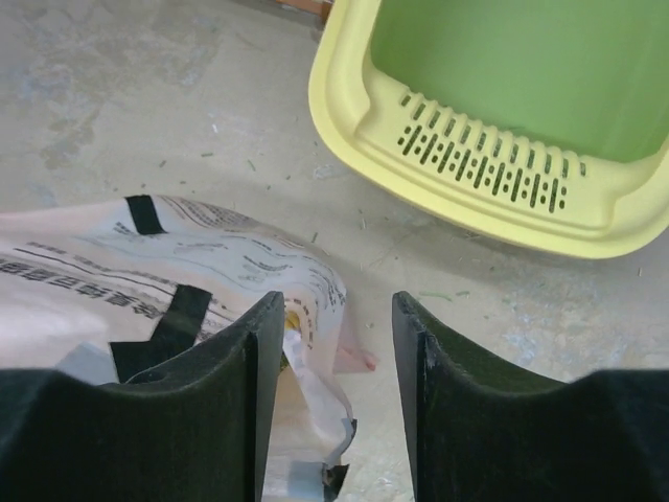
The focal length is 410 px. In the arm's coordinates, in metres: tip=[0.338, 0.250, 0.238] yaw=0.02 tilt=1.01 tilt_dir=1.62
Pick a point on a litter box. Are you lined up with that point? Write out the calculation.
Litter box: pixel (512, 117)
Where the gripper would land if it went straight down: (355, 303)
Gap right in the picture ≈ 0.146 m
Gap up in the picture ≈ 0.167 m
Picture right, in the arm's axes = (cos(yaw), sin(yaw)) = (cos(0.02), sin(0.02)) = (1.000, 0.020)
Picture up, in the arm's axes = (-sin(yaw), cos(yaw)) = (-0.020, 1.000)
Move = gap right × picture right + gap up × picture up = 0.146 × (1.000, 0.020) + 0.167 × (-0.020, 1.000) = (0.143, 0.170) m
Target = tip + move = (0.338, 0.250) + (0.143, 0.170) = (0.481, 0.420) m
Distance to move = √(0.143² + 0.170²) = 0.222 m
Lined up (within 0.02 m)? 0.222 ≥ 0.02, so no
